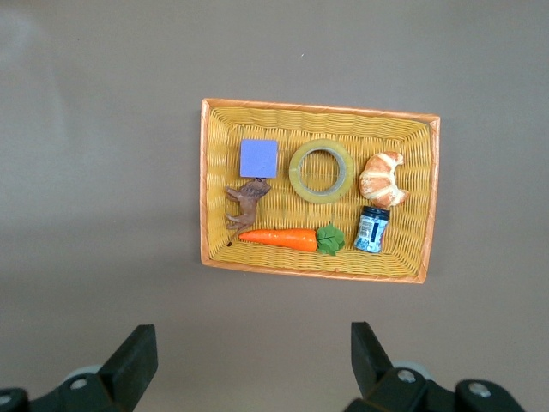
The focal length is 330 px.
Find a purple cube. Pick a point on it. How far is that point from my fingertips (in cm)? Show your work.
Where the fingertips would meet: pixel (254, 328), depth ≈ 16.4 cm
Purple cube: pixel (258, 154), depth ≈ 54.0 cm
Forward = object depth - fingertip depth = 54.0 - 16.4 = 37.6 cm
Right of the fingertips ≈ -1.8 cm
Down from the fingertips ≈ -14.6 cm
Straight-line distance = sqrt(forward^2 + right^2 + down^2) = sqrt(37.6^2 + (-1.8)^2 + (-14.6)^2) = 40.4 cm
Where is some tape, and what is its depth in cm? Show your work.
Position in the image: (336, 192)
Edges: (289, 171), (353, 171)
Span in pixels = 353 - 289 = 64 px
True span ≈ 11.2 cm
Depth = focal length * true span / span in pixels = 330 * 11.2 / 64 = 57.7 cm
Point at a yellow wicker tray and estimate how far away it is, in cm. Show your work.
Position in the image: (366, 132)
Edges: (201, 183), (435, 199)
Span in pixels = sqrt((435 - 201)^2 + (199 - 183)^2) = 235 px
True span ≈ 39.1 cm
Depth = focal length * true span / span in pixels = 330 * 39.1 / 235 = 54.9 cm
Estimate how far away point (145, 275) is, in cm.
63.1
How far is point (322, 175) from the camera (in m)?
0.604
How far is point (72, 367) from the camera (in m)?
0.654
